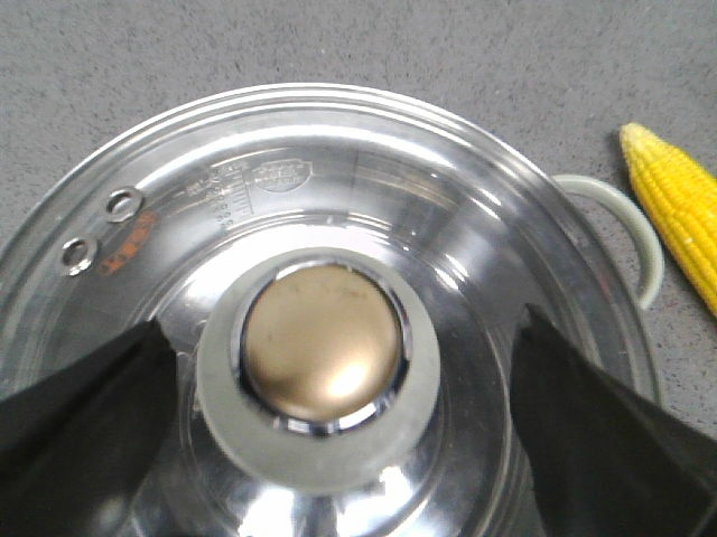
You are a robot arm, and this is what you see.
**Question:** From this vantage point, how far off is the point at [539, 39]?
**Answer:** Around 44.0cm.

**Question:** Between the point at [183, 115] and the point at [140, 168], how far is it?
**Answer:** Around 2.8cm.

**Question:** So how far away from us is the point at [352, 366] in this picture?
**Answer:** Around 13.0cm.

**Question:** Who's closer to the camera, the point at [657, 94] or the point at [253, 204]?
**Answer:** The point at [253, 204].

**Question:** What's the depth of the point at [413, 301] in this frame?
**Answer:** Around 15.7cm.

